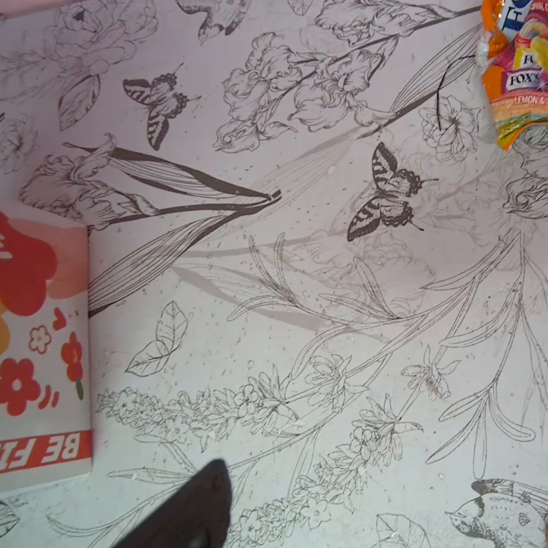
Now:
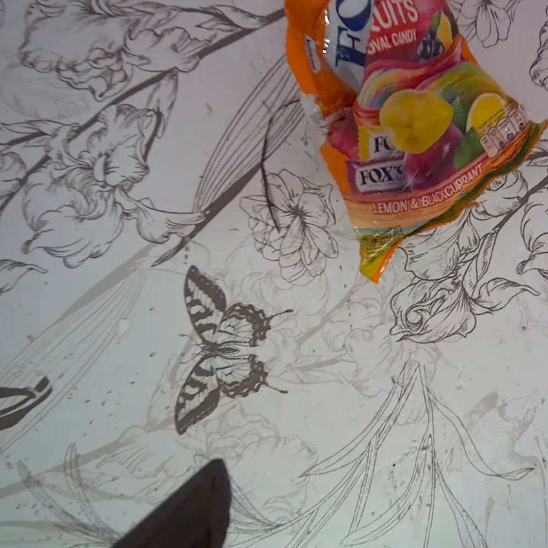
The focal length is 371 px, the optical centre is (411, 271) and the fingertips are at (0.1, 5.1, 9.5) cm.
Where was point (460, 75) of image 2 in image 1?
out of view
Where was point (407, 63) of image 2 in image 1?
out of view
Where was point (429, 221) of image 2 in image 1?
out of view
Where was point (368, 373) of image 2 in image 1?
[482, 230]
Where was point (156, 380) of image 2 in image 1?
[342, 205]
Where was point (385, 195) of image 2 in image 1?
[524, 91]
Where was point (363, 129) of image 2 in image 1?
[519, 50]
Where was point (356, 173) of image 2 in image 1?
[508, 78]
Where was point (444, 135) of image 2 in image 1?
out of view
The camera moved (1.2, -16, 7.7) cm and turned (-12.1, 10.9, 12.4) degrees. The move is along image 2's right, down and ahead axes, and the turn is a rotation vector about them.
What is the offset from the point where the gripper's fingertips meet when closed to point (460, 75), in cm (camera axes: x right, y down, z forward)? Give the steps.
Same point in image 1: out of view, so can't triangulate
Depth by eye ≈ 20.8 cm
Right of the camera ≈ 2.7 cm
Down from the camera ≈ -10.2 cm
From the fingertips = (right, down, depth) − fingertips = (2.7, -10.2, 20.8) − (0.1, 5.1, 9.5) = (2.6, -15.3, 11.3) cm
Between the fingers? no
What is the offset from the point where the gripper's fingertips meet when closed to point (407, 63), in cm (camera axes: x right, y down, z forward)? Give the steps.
Same point in image 1: out of view, so can't triangulate
Depth by eye ≈ 18.7 cm
Right of the camera ≈ -0.2 cm
Down from the camera ≈ -9.8 cm
From the fingertips = (right, down, depth) − fingertips = (-0.2, -9.8, 18.7) − (0.1, 5.1, 9.5) = (-0.3, -14.9, 9.2) cm
Between the fingers? no
